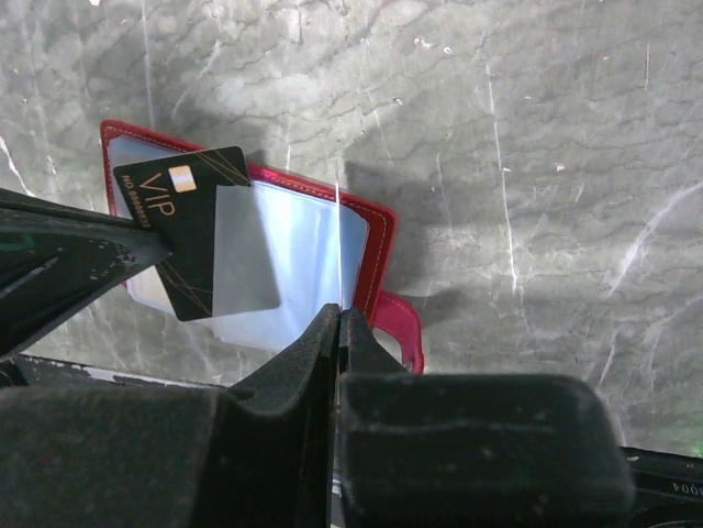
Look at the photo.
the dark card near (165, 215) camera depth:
0.19 meters
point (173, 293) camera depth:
0.21 meters
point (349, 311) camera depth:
0.13 meters
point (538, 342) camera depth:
0.18 meters
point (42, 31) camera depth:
0.21 meters
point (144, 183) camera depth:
0.18 meters
